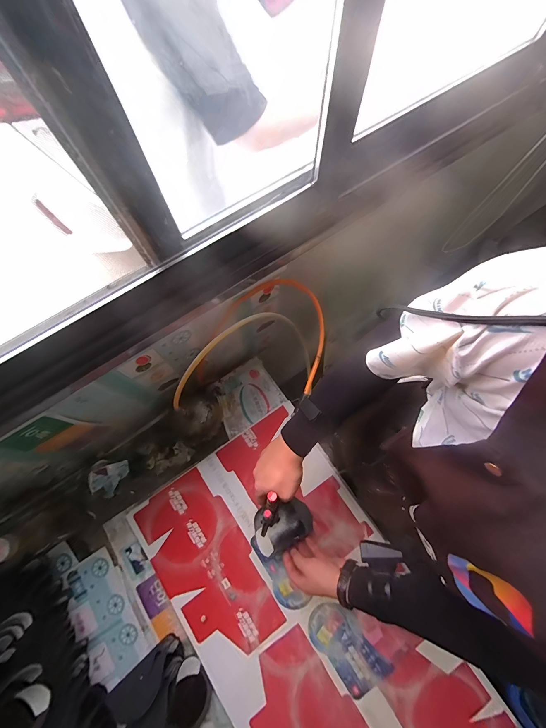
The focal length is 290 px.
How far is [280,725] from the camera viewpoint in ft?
1.941

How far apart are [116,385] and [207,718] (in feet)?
2.316

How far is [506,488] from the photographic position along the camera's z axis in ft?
0.686

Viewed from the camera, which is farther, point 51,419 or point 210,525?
point 210,525

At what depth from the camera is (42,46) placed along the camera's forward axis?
7.51 inches

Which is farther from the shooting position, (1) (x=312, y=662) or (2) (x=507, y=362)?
(1) (x=312, y=662)

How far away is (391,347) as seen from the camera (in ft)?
0.906

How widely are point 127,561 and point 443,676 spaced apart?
29.14 inches

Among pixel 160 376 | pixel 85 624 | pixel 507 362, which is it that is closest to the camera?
pixel 507 362

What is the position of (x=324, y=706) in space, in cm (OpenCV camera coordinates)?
(10.8, 71.5, 60.0)

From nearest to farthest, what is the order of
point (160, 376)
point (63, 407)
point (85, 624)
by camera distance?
point (63, 407)
point (160, 376)
point (85, 624)

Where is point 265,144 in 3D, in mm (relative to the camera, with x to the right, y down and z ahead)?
(-17, -527, 691)

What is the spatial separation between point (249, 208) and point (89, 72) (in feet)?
0.717

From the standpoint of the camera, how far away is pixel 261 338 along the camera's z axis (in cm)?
74.6

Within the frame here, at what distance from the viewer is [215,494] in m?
0.699

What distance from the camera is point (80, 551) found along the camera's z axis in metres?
0.670

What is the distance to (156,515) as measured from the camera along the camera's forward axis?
26.96 inches

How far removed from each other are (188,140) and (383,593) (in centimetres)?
102.9

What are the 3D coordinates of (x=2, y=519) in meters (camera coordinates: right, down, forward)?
(-0.644, 0.371, 0.684)

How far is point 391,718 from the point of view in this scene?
594 millimetres

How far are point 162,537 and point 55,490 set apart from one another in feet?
0.998

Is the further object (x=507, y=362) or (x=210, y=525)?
(x=210, y=525)

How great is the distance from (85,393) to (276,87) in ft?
2.356
